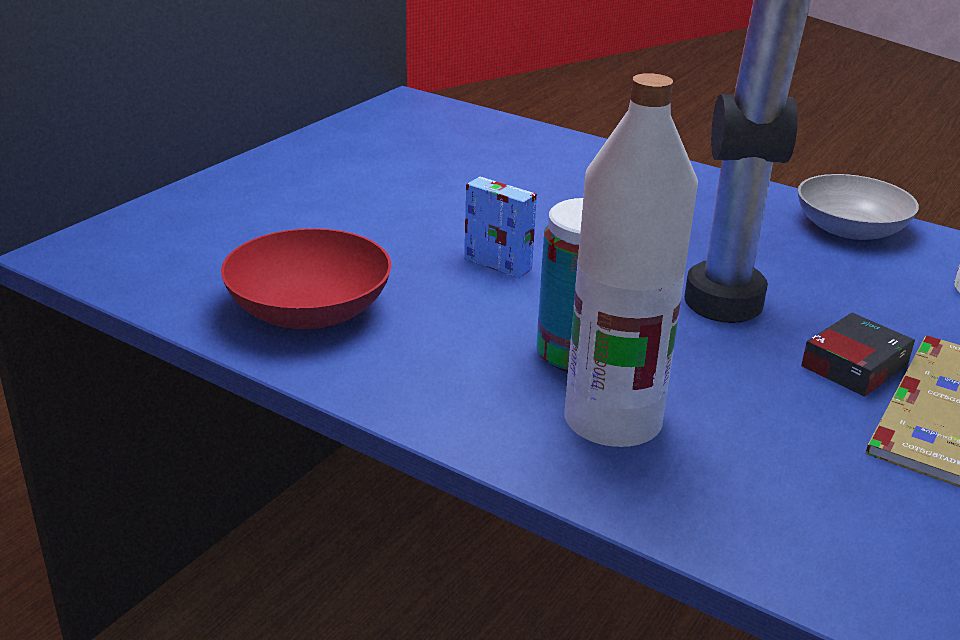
Distance, the box near <857, 353> to the bottle near <630, 273>? A rough figure will do. Tell me briefly.
Somewhere around 30 cm.

I want to know how far the bowl near <856, 205> is from the camera. A rough figure will do. Answer in a sentence.
The depth is 135 cm.

What's the distance to the bottle near <630, 273> from the camera position? A rough figure will do. Tell me briefly.
84 cm or so.

Given the box near <857, 353> and point <524, 45>, return the one farther from the camera. Answer in a sentence.
Point <524, 45> is farther.

In this picture, how far from the camera is point <883, 275>? A rough figure will do. Tell me briefly.
Looks like 121 cm.

delta depth point <816, 149> vs point <891, 428>? A rough figure will do. Answer in a sentence.
That's about 224 cm.

Please report the distance between the lens and point <860, 571>. A rough figure will do. Tell me briefly.
Around 81 cm.

